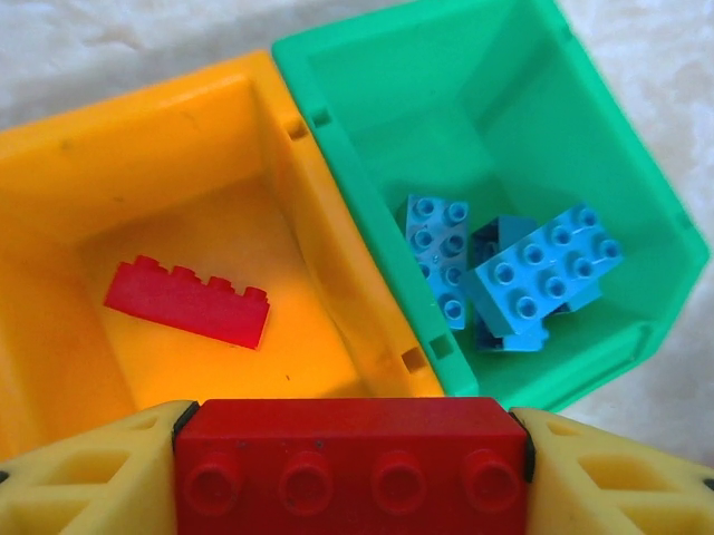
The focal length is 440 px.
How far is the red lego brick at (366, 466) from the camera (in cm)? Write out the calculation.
True size ~ 5.7 cm
Opposite edges: (175, 466), (523, 466)
Apparent size = 523 - 175 = 348 px
Distance = focal length * true size / apparent size = 440 * 5.7 / 348 = 7.2 cm
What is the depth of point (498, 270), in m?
0.178
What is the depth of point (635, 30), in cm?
28.8
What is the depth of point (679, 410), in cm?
23.8
